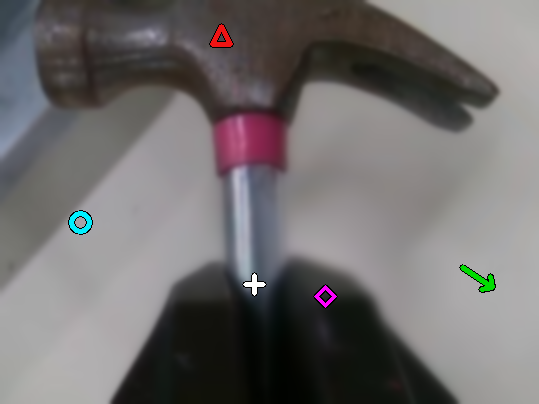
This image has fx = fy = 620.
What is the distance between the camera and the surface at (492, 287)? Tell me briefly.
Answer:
14.6 cm or so.
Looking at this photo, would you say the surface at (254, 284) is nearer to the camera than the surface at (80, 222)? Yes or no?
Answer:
Yes
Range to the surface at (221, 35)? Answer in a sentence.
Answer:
The camera is 9.9 cm from the surface at (221, 35).
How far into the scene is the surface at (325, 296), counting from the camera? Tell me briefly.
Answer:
Roughly 8.0 cm.
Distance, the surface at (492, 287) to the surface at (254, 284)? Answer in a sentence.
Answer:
That's roughly 7.6 cm.
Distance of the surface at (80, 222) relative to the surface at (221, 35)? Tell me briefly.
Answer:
About 7.1 cm.
